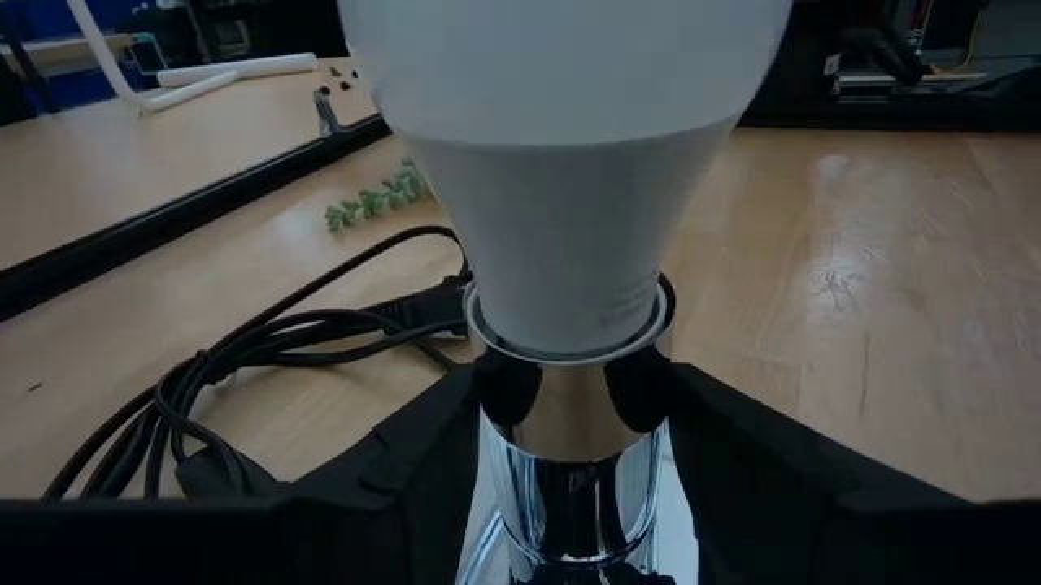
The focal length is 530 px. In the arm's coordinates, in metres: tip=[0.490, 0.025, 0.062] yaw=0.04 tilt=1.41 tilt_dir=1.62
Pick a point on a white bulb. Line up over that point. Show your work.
White bulb: pixel (561, 104)
Going straight down, the gripper lands at: (578, 574)
Error right in the image: about -0.002 m
Error up in the image: about -0.027 m, after correcting for the viewing angle (in raw pixels, the point is above the landing spot)
Image right, in the arm's axes = (cos(yaw), sin(yaw)) = (cos(0.04), sin(0.04)) = (0.999, 0.040)
Image up, in the arm's axes = (-sin(yaw), cos(yaw)) = (-0.040, 0.999)
Move = error right * image right + error up * image up = -0.002 * (0.999, 0.040) + (-0.027) * (-0.040, 0.999) = (-0.001, -0.027) m
Goal = tip + move = (0.490, 0.025) + (-0.001, -0.027) = (0.489, -0.002) m
Length of the move = sqrt((-0.001)^2 + (-0.027)^2) = 0.027 m
Lined up already (within 0.02 m)? 0.027 >= 0.02, so no
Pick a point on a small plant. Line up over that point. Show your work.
Small plant: pixel (407, 187)
Going straight down, the gripper lands at: (578, 574)
Error right in the image: about -0.095 m
Error up in the image: about 0.276 m
Image right, in the arm's axes = (cos(yaw), sin(yaw)) = (cos(0.04), sin(0.04)) = (0.999, 0.040)
Image up, in the arm's axes = (-sin(yaw), cos(yaw)) = (-0.040, 0.999)
Move = error right * image right + error up * image up = -0.095 * (0.999, 0.040) + 0.276 * (-0.040, 0.999) = (-0.106, 0.272) m
Goal = tip + move = (0.490, 0.025) + (-0.106, 0.272) = (0.384, 0.297) m
Length of the move = sqrt((-0.106)^2 + 0.272^2) = 0.292 m
Lined up already (within 0.02 m)? 0.292 >= 0.02, so no
